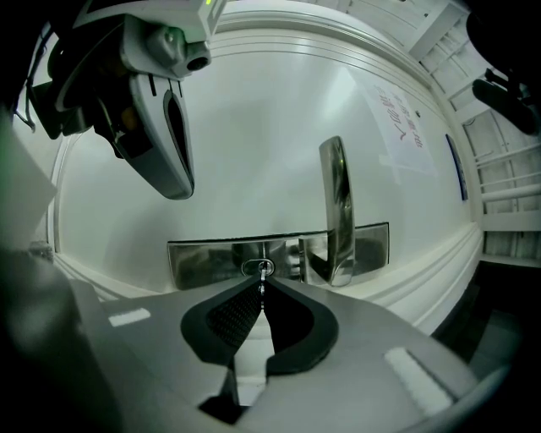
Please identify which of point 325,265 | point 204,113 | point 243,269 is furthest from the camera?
point 204,113

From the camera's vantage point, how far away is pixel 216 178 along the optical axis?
16.4 centimetres

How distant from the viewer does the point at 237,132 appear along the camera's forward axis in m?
0.167

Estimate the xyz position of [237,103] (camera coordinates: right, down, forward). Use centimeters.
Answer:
(-5.3, -18.2, 17.0)

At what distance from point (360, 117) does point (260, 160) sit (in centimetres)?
20.9

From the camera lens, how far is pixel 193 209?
16.1 cm

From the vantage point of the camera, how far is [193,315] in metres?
0.043

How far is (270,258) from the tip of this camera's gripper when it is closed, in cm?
4.1

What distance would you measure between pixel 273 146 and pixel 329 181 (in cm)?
10.2

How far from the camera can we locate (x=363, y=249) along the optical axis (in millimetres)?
153

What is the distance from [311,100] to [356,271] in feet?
0.930

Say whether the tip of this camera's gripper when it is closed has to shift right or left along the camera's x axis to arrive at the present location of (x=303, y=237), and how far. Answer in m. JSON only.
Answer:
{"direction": "right", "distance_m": 0.050}

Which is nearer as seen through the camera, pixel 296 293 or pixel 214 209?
pixel 296 293

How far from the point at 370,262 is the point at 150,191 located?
1.169ft

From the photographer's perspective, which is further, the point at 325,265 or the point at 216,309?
the point at 325,265

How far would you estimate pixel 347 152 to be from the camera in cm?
16.9

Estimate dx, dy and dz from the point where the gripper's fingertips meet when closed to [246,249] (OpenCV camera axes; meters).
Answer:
(-0.020, -0.010, 0.041)

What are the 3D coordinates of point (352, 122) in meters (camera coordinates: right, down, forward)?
(0.146, -0.160, 0.172)

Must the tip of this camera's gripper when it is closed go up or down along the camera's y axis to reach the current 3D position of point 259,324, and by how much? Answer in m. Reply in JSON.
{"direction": "down", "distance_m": 0.080}

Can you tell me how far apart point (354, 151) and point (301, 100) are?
12.5 centimetres

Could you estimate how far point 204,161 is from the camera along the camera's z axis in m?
0.164

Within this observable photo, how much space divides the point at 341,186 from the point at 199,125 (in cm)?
22.0

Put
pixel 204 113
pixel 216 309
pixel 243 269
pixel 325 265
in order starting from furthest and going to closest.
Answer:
1. pixel 204 113
2. pixel 243 269
3. pixel 325 265
4. pixel 216 309

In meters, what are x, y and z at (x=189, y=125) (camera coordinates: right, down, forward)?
(-0.131, -0.145, 0.166)

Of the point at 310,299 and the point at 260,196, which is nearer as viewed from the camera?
the point at 310,299

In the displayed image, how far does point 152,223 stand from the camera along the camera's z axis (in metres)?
0.157

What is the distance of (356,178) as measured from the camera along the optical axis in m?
0.168
